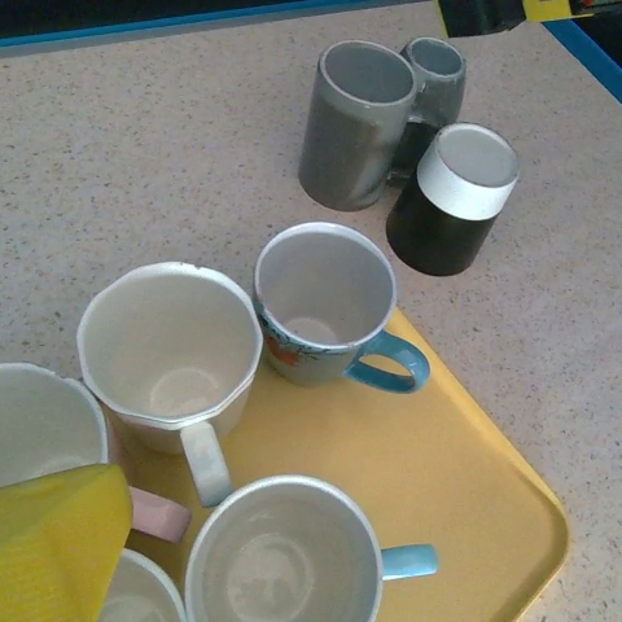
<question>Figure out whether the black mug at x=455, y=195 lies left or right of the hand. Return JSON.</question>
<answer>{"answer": "right"}</answer>
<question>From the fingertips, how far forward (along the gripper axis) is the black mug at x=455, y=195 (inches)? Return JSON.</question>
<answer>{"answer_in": 11.7}</answer>
